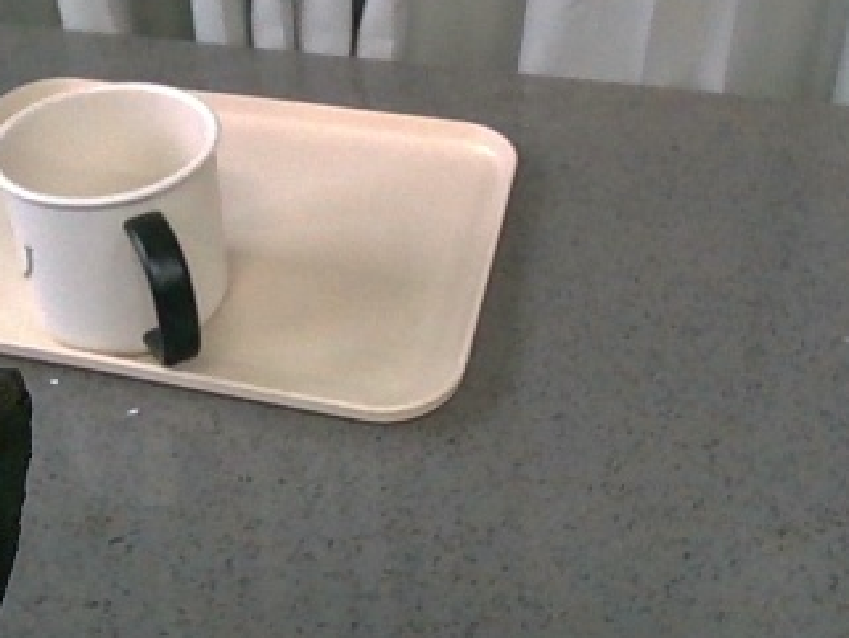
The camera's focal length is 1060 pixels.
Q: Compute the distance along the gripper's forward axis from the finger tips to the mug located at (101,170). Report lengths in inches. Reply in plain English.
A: To be level with the mug located at (101,170), the gripper must still advance 13.5 inches.
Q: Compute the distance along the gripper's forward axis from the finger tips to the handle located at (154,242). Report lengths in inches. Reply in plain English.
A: To be level with the handle located at (154,242), the gripper must still advance 10.0 inches.
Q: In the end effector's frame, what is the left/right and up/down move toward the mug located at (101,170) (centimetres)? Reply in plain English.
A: Aligning the claw with the mug located at (101,170) in the tool frame takes 13.8 centimetres to the left and 17.3 centimetres down.
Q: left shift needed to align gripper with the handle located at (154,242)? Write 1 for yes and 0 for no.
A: 1
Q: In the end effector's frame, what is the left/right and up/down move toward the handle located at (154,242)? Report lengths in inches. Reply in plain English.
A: In the tool frame, pointing the fingers straight at the handle located at (154,242) calls for a shift of 3.7 inches to the left and 6.1 inches down.
